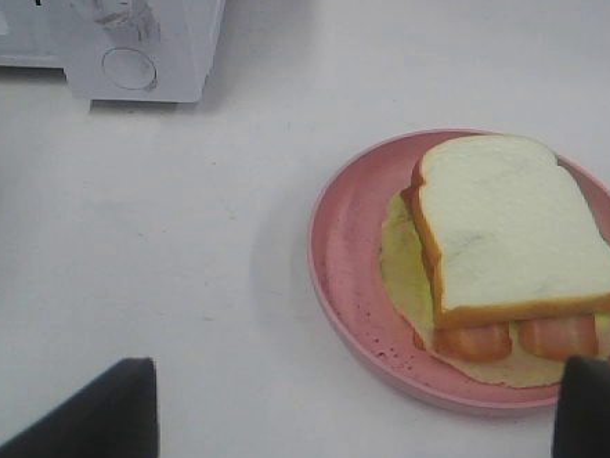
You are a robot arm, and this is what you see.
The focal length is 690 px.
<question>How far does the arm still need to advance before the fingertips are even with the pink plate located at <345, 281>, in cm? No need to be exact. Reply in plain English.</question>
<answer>The approach-axis offset between the TCP and the pink plate located at <345, 281> is 29 centimeters.</answer>
